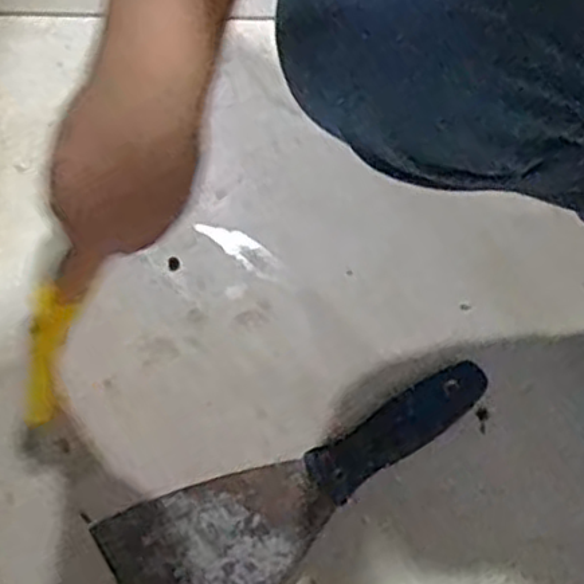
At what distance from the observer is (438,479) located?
530mm

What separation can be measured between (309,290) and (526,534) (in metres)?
0.214

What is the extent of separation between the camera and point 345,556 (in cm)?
49.8

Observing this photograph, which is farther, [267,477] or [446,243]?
[446,243]

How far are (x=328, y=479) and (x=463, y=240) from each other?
0.218 m

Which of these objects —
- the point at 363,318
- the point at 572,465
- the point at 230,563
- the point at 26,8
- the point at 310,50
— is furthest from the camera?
the point at 26,8

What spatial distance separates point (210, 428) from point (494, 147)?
24.9 centimetres

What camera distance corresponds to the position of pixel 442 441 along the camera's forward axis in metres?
0.541

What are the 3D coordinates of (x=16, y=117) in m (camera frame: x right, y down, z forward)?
(-0.215, -0.137, 0.708)

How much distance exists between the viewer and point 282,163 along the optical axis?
0.686 meters

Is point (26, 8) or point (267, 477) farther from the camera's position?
point (26, 8)

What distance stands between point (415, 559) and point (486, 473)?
0.073 m

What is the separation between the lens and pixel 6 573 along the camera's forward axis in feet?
1.602

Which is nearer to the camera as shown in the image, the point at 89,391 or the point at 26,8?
the point at 89,391

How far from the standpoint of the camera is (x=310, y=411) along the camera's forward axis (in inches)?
22.04

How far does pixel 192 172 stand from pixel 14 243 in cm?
23.5

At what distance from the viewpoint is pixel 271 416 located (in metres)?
0.557

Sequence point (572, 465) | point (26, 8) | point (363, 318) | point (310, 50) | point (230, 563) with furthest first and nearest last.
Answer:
point (26, 8) > point (363, 318) > point (572, 465) > point (230, 563) > point (310, 50)

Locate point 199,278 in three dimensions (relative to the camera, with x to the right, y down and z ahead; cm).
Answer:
(-6.3, -0.9, 61.3)

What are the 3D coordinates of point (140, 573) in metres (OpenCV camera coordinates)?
(-0.082, 0.152, 0.490)

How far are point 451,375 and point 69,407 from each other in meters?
0.232

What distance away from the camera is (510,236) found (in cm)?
64.1

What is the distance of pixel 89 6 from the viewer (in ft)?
2.652
